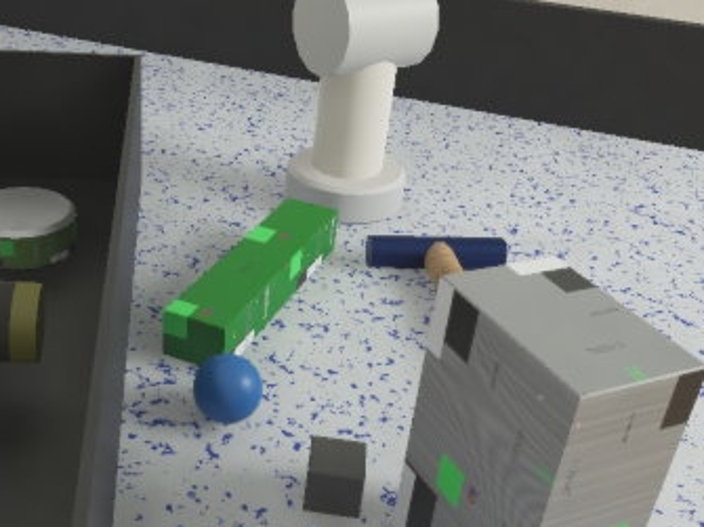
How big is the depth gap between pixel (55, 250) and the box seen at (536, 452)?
30.4 centimeters
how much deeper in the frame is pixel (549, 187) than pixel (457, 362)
51.8 centimeters
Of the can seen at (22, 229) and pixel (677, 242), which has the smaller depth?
The can seen at (22, 229)
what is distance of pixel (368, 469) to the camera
53.9 centimeters
